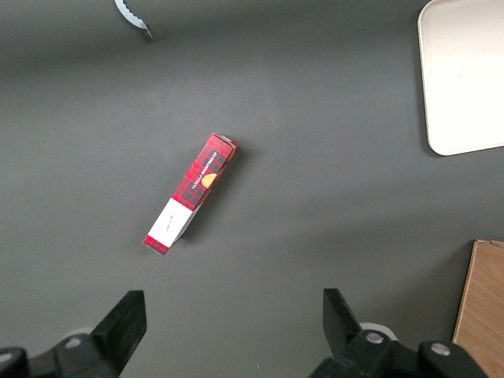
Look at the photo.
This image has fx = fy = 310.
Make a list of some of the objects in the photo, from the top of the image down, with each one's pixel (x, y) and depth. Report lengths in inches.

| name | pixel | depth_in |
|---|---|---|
| white tray | [461, 42] | 19.8 |
| red and white box | [197, 183] | 17.9 |

